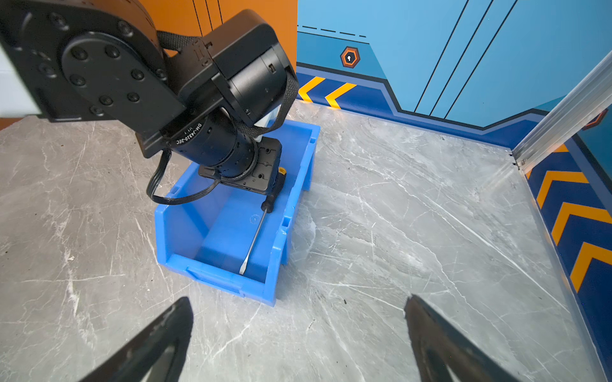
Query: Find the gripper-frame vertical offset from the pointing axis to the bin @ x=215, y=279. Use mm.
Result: 121 millimeters down
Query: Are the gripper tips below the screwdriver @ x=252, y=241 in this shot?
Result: yes
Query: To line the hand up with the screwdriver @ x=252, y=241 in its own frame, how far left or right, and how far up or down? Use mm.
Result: 70 millimeters to the left, 139 millimeters down
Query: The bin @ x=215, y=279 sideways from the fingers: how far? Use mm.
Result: 97 millimeters to the left
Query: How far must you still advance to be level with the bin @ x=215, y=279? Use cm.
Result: about 11.9 centimeters
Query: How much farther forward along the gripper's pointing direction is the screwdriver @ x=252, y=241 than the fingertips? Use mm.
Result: about 203 millimeters
